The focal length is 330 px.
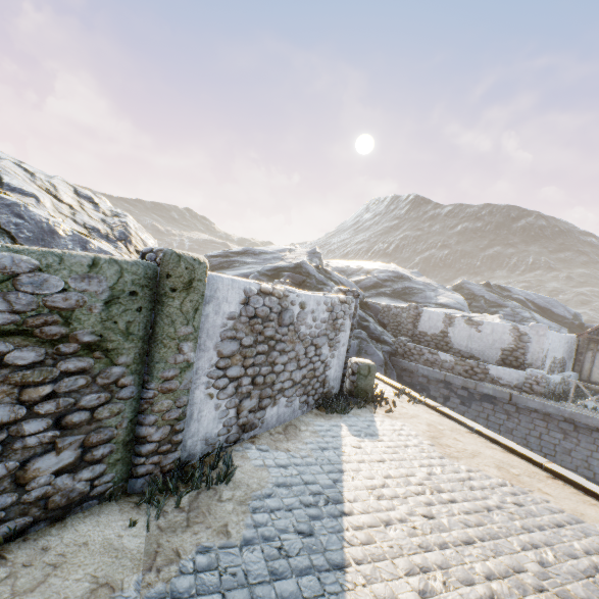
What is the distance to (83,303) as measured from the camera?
3.45m

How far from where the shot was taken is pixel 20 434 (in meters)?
3.17

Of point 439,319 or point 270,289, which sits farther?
point 439,319

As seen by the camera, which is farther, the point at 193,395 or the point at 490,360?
the point at 490,360

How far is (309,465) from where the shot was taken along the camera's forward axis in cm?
562

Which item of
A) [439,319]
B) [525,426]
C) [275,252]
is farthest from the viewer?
[275,252]

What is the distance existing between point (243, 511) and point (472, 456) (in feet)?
17.9

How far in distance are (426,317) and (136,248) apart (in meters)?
15.2

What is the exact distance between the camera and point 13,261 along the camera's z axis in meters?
2.94

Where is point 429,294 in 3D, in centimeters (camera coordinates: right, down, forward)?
(1216, -41, 3078)

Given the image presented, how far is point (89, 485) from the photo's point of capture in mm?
3798

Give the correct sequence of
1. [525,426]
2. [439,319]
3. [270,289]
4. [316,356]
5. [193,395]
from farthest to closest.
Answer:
[439,319] > [525,426] > [316,356] > [270,289] > [193,395]

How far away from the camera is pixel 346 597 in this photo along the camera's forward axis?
3250 millimetres

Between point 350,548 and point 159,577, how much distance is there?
2.16 metres

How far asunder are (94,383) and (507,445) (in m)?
8.82

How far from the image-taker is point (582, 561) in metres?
4.37

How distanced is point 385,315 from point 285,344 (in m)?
15.7

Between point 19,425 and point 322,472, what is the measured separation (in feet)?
14.0

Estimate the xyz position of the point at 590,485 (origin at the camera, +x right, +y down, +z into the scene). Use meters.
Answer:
(5.77, 3.70, 6.43)

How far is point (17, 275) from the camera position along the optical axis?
2972 millimetres

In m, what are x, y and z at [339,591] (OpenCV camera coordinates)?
(0.41, 3.03, 3.31)

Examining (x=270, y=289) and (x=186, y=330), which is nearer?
(x=186, y=330)

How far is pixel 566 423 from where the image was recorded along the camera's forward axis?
13.3 meters
